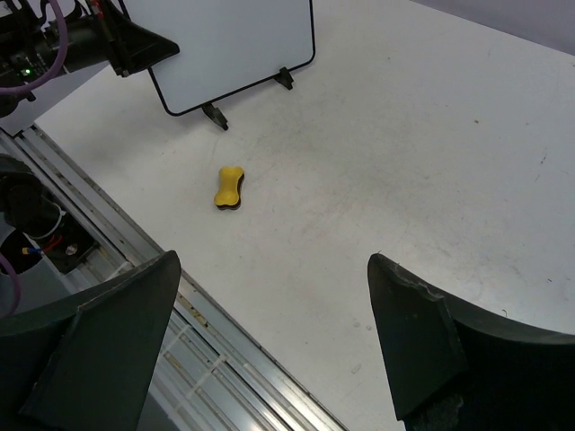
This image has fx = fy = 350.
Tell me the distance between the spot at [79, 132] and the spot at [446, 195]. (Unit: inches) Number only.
27.0
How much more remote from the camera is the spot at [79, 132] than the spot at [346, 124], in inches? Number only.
3.7
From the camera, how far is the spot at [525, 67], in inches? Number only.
23.6
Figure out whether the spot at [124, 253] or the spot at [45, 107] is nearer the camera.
spot at [124, 253]
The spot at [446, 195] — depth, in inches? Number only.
20.2
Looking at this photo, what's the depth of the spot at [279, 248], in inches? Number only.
20.3
